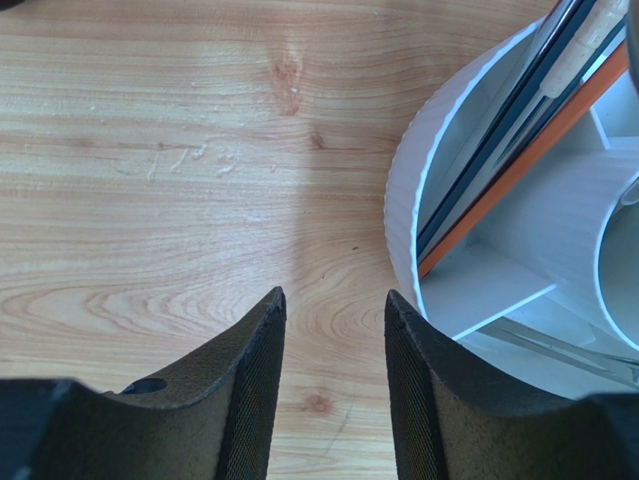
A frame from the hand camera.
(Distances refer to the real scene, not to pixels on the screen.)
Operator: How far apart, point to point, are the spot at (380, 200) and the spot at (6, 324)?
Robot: 20.7 cm or so.
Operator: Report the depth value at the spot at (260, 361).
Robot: About 9.6 cm from the camera.
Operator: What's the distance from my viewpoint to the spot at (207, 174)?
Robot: 23.1 cm or so.
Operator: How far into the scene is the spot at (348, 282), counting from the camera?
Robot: Close to 24.1 cm.
